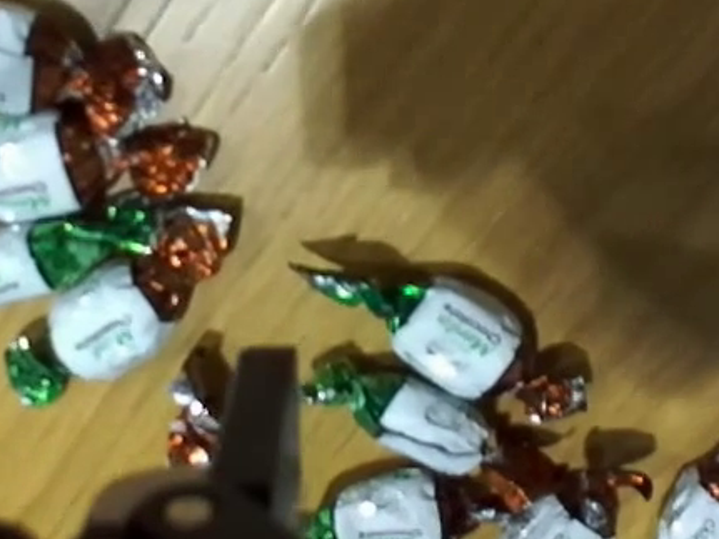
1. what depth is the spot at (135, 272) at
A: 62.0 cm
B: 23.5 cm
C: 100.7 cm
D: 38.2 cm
B
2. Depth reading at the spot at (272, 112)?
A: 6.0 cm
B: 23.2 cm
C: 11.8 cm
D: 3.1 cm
B
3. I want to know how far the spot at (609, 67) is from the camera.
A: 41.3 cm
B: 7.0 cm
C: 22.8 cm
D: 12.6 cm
C
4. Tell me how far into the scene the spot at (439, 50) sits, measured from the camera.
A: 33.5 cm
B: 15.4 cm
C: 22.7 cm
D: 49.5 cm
C
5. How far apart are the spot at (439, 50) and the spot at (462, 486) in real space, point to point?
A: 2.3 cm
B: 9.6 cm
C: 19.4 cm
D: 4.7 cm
B
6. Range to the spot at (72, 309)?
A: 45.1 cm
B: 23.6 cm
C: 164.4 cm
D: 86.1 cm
B
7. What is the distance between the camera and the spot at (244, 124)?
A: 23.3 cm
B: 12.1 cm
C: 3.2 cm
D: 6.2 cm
A
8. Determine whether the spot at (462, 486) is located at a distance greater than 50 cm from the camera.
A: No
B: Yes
A
